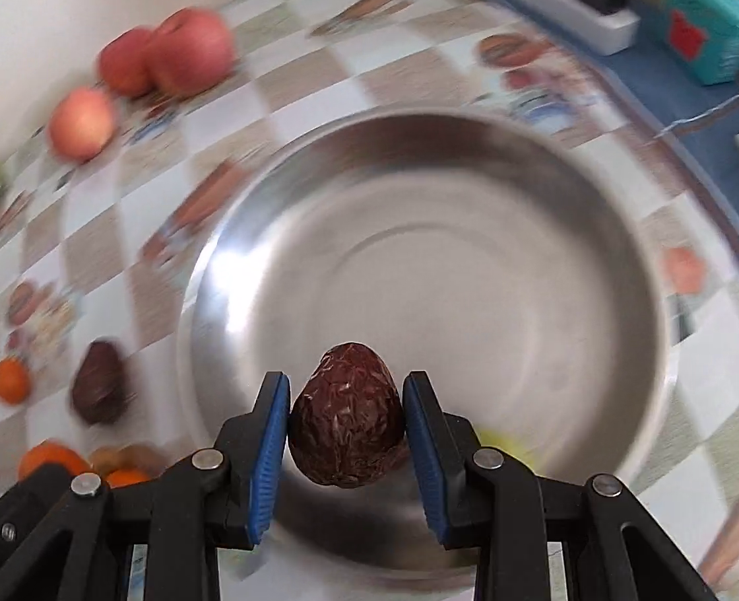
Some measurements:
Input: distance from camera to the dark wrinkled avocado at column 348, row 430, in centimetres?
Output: 10.7 cm
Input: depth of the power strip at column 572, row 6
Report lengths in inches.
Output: 9.4 in
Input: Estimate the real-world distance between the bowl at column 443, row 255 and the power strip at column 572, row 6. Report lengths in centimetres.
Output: 25.6 cm
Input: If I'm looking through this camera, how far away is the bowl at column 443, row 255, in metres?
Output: 0.209 m
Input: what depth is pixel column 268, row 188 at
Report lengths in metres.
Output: 0.209 m
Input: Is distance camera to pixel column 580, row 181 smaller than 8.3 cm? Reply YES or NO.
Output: NO
